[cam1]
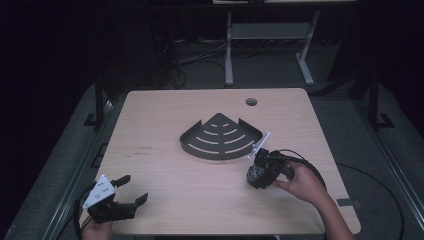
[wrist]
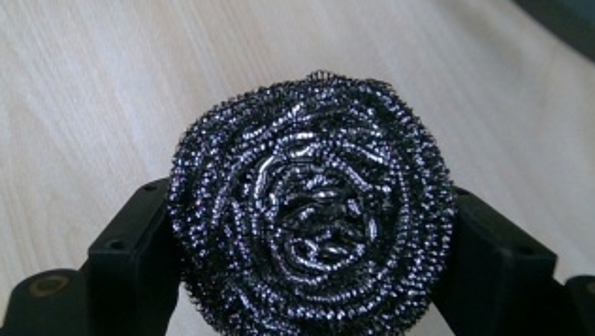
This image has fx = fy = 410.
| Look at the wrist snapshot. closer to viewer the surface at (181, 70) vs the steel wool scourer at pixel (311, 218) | The steel wool scourer at pixel (311, 218). |
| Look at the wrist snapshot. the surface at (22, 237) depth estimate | 14.1cm. |
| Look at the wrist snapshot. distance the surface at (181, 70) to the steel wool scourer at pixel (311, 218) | 10.3cm. |
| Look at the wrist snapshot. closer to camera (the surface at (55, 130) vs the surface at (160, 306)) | The surface at (160, 306). |
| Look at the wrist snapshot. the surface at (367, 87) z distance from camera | 6.8cm. |
